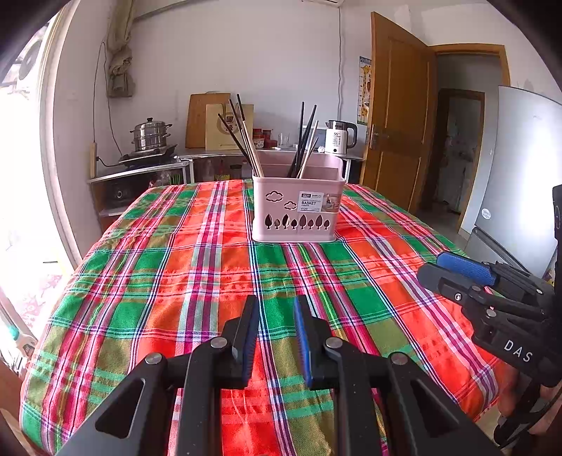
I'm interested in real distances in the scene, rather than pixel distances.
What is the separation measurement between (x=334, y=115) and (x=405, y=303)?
5.793 ft

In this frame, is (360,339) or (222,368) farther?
(360,339)

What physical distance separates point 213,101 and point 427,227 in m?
1.566

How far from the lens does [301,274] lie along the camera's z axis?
0.293 meters

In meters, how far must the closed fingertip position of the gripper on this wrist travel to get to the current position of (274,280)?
0.147

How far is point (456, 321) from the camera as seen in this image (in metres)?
0.207

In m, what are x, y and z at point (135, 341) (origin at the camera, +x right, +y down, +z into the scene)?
(-0.150, 0.101, 0.173)

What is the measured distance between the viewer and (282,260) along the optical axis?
316mm

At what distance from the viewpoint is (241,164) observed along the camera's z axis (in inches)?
59.25

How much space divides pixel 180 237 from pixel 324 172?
0.275 meters

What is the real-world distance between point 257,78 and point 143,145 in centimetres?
97.2

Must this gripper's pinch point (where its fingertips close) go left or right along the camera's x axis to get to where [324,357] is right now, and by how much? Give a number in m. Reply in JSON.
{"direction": "right", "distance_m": 0.017}

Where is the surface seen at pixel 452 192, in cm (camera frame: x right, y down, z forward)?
(308.3, -94.0, 281.1)

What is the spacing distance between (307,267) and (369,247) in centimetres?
13.1

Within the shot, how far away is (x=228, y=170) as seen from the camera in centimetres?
149.4

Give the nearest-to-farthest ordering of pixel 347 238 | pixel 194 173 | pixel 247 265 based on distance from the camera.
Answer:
pixel 247 265, pixel 347 238, pixel 194 173

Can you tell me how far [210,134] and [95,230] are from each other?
1023 millimetres

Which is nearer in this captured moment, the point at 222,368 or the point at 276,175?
the point at 222,368

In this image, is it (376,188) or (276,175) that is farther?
(376,188)

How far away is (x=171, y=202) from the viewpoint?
0.501m

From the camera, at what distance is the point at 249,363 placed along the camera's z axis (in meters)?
0.076

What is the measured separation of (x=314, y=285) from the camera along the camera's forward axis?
0.272m

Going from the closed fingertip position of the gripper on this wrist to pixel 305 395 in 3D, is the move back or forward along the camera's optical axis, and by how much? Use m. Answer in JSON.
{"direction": "forward", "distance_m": 0.021}

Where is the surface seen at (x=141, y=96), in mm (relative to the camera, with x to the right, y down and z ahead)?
(-1063, -1150, 1112)

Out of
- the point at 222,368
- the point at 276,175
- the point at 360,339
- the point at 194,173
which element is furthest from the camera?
the point at 194,173

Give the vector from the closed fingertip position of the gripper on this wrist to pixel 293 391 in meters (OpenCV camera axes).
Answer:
(0.013, 0.090, 0.024)

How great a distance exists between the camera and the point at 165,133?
1.157 meters
